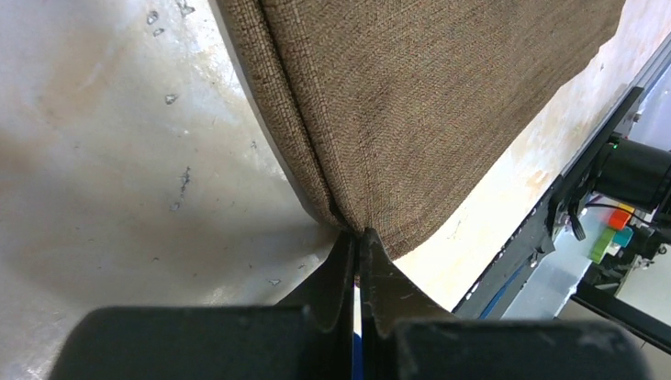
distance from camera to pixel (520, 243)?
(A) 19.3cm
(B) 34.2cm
B
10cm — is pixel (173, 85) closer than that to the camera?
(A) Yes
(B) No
A
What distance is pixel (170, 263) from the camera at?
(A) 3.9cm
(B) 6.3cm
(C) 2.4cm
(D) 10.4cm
D
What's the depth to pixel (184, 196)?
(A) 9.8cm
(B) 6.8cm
A
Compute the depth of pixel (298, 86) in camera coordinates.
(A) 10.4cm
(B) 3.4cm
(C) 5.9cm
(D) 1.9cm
A
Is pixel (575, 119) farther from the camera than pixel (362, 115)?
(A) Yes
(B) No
A
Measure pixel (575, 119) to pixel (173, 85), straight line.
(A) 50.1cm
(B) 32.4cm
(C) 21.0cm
B
